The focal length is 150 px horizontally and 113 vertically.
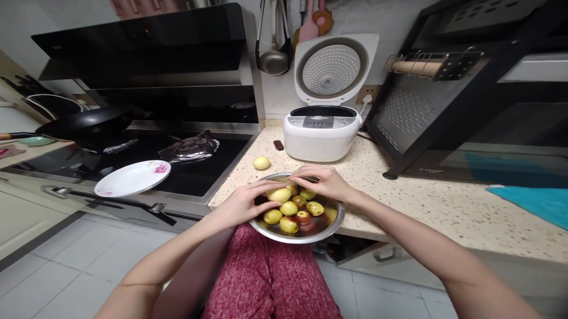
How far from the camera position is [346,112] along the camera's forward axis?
53.0cm

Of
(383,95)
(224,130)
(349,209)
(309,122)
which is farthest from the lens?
(224,130)

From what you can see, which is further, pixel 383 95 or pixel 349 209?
pixel 383 95

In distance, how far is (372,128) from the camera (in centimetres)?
65.8

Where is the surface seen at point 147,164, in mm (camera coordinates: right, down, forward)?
(-472, 24, 474)

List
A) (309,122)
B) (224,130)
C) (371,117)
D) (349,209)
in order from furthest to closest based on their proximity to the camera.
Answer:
(224,130)
(371,117)
(309,122)
(349,209)

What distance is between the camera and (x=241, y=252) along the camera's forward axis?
434 mm

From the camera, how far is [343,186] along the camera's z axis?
0.30 meters

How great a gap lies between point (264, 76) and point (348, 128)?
46.8cm

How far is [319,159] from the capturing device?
511 mm

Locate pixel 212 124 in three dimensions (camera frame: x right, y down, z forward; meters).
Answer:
(-0.439, -0.283, 0.886)

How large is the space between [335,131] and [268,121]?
464 mm

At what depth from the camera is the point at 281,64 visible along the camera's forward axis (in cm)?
53.6

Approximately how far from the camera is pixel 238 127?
0.86m

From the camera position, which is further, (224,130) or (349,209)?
(224,130)

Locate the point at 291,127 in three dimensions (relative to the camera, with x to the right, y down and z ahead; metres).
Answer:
(0.020, -0.120, 0.425)

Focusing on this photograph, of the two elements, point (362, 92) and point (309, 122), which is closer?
point (309, 122)

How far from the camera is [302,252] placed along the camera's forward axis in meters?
0.46

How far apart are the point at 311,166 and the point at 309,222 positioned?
0.15 meters

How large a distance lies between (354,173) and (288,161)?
20.6cm

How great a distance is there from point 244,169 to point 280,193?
8.60 inches

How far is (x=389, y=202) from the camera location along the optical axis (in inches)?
15.24

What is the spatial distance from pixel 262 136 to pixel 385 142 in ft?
1.53
